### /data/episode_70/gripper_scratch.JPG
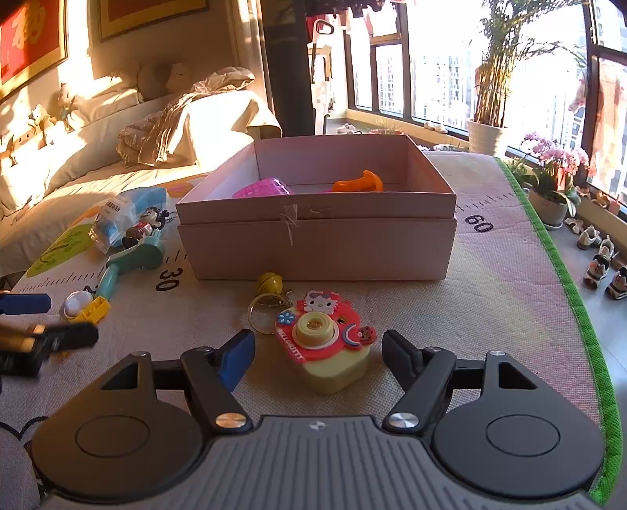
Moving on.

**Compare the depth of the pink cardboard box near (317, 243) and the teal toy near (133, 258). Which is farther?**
The teal toy.

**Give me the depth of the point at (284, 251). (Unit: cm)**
20.2 centimetres.

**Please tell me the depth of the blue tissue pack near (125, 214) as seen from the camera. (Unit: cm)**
28.3 centimetres.

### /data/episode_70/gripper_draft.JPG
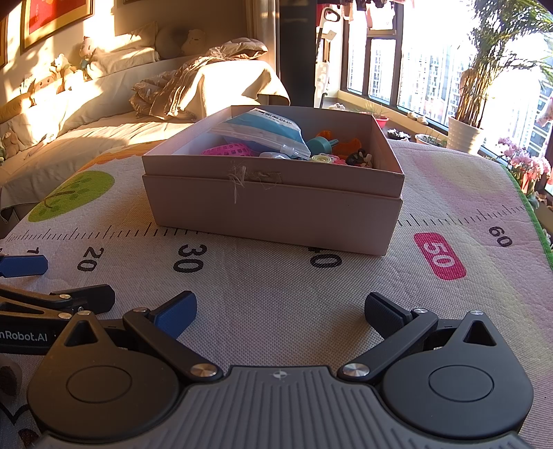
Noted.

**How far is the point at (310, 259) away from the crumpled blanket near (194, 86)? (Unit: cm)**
83.5 centimetres.

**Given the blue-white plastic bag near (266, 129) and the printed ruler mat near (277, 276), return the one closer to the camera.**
The printed ruler mat.

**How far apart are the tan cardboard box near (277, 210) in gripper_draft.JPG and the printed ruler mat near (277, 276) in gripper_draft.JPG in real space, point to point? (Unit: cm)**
4.6 centimetres.

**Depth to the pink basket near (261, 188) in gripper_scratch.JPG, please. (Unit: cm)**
25.9 centimetres.

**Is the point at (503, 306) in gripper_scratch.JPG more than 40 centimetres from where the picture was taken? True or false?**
False.

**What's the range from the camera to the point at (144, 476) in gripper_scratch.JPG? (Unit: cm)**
3.5 centimetres.

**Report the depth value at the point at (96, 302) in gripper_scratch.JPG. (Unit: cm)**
19.2 centimetres.

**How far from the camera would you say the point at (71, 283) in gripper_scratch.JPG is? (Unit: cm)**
23.9 centimetres.

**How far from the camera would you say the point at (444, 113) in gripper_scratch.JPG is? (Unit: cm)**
239.9 centimetres.

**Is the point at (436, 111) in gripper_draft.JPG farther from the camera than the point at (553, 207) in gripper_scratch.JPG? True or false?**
True.

